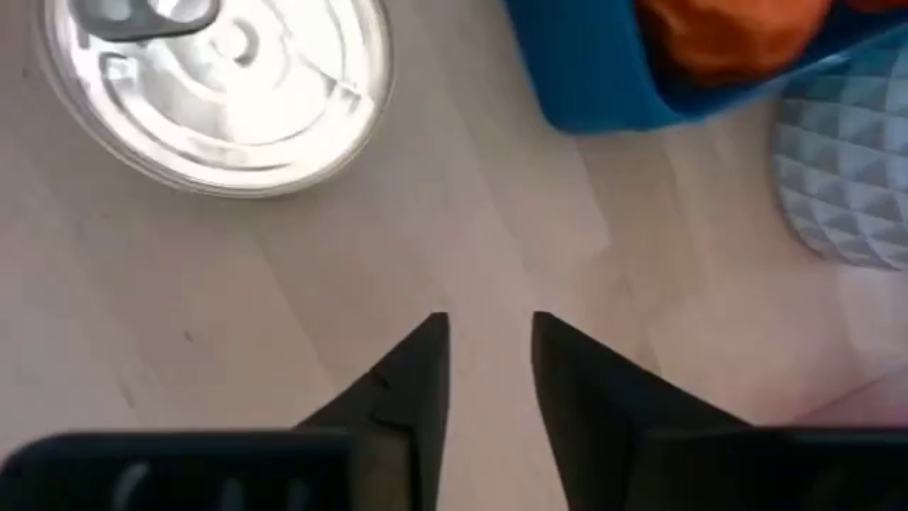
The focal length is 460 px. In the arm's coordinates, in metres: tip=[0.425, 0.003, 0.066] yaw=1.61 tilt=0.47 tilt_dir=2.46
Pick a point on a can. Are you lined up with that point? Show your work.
Can: at (234, 107)
Spot straight below the gripper: (414, 298)
Error right in the picture ≈ -0.065 m
Error up in the picture ≈ 0.069 m
Picture right, in the arm's axes = (cos(yaw), sin(yaw)) = (cos(1.61), sin(1.61)) = (-0.039, 0.999)
Picture up, in the arm's axes = (-sin(yaw), cos(yaw)) = (-0.999, -0.039)
Move = error right × picture right + error up × picture up = -0.065 × (-0.039, 0.999) + 0.069 × (-0.999, -0.039) = (-0.066, -0.068) m
New position = tip + move = (0.425, 0.003) + (-0.066, -0.068) = (0.359, -0.065) m
Length of the move = √((-0.066)² + (-0.068)²) = 0.095 m
Lined up (within 0.02 m)? 0.095 ≥ 0.02, so no
